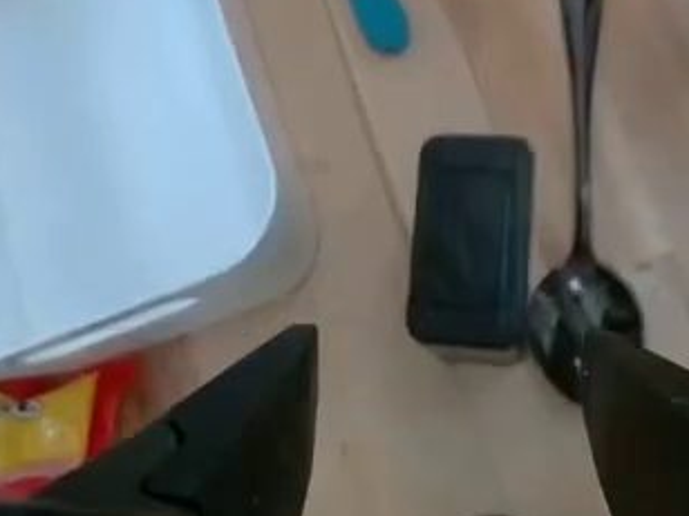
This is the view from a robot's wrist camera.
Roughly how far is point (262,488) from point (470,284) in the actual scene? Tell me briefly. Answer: About 12.0 centimetres apart.
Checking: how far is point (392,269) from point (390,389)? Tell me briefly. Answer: Straight line: 4.5 centimetres.
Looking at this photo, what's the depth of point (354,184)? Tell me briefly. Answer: 28.9 centimetres from the camera.
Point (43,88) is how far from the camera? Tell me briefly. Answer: Around 32.5 centimetres.
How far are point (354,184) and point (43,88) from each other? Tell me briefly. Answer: 14.9 centimetres
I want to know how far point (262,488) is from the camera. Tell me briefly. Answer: Approximately 7.7 centimetres.
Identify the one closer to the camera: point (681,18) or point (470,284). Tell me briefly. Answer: Should be point (470,284).
